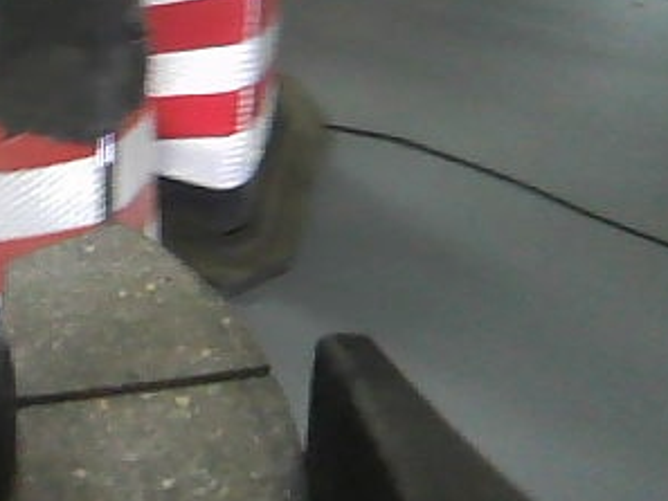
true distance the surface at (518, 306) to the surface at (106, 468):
1.4m
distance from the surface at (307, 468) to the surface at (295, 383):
1.2m
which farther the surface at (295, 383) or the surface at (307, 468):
the surface at (295, 383)
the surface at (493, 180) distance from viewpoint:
1.6m
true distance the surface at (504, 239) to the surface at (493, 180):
0.1m
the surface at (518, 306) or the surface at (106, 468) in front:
the surface at (106, 468)
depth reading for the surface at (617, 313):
1.5m
